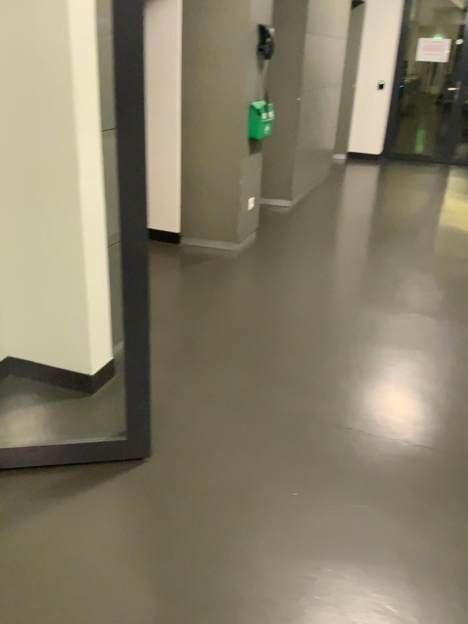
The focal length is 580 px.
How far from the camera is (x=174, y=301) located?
360 cm

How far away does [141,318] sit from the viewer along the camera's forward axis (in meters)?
1.97

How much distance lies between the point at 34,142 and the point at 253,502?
1561mm

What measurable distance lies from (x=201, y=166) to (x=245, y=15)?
1061mm

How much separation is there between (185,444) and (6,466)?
66 cm

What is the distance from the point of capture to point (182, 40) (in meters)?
4.02

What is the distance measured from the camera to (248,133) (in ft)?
14.4

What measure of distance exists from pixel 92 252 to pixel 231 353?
0.92 m

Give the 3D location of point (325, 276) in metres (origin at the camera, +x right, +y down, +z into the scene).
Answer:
(0.64, -0.25, 4.10)

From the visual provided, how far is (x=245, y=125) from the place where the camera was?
4276 millimetres

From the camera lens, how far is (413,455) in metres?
2.30

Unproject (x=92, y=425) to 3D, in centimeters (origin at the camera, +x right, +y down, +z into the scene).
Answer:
(-58, 46, 241)

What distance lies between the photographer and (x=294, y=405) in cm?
260

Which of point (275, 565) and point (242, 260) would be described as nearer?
point (275, 565)

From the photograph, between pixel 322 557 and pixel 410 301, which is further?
pixel 410 301

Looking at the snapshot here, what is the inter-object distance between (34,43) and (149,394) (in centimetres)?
146

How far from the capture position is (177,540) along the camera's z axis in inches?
73.4

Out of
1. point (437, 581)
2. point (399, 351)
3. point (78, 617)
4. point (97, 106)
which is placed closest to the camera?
point (78, 617)

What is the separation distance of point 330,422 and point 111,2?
177cm

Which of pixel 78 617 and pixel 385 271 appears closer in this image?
pixel 78 617

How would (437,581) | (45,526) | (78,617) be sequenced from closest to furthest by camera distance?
1. (78,617)
2. (437,581)
3. (45,526)

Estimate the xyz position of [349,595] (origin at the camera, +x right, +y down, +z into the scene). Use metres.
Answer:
(0.34, 0.82, 1.69)

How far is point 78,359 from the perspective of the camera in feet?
8.59
